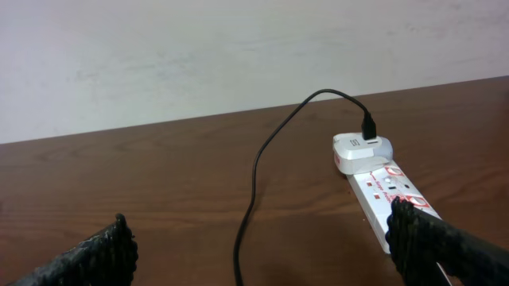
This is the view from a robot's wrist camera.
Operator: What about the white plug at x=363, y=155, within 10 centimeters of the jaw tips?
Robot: no
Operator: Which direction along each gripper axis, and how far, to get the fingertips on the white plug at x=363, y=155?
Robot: 13.7 centimeters right, then 7.7 centimeters down, then 21.4 centimeters forward
